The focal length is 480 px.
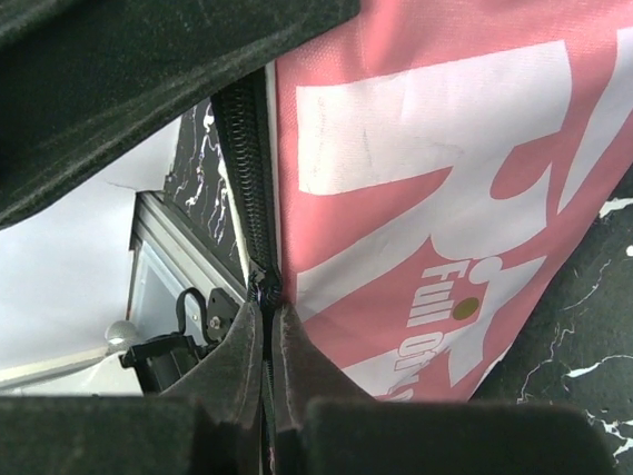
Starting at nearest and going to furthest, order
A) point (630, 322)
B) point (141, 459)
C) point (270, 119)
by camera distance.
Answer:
1. point (141, 459)
2. point (270, 119)
3. point (630, 322)

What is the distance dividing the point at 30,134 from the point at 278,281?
7.2 centimetres

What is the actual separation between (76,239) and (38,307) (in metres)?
0.119

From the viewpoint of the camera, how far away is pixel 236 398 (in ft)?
0.244

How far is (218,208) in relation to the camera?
0.542m

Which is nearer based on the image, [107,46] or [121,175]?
[107,46]

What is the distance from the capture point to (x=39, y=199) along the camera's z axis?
0.248ft

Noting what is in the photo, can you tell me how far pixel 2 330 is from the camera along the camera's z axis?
635mm

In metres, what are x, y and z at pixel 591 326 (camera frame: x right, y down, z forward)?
(0.152, 0.050, 0.278)

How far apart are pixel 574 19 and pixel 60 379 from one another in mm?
419

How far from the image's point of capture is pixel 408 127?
0.115 metres

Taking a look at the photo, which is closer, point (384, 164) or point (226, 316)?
point (384, 164)

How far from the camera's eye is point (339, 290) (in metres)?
0.145

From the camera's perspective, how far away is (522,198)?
0.163 m

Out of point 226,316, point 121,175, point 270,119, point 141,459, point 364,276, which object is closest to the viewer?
point 141,459

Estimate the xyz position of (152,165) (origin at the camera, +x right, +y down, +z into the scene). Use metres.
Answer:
(-0.226, -0.099, 0.647)

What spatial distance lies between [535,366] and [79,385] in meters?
0.342

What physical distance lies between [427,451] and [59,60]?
0.076 m

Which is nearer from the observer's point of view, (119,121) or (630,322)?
(119,121)

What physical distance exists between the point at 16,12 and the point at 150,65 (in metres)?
0.021

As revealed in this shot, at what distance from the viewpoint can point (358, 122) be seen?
108mm

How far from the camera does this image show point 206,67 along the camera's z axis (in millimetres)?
82

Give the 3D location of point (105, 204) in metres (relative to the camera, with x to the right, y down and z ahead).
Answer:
(-0.296, -0.047, 0.649)
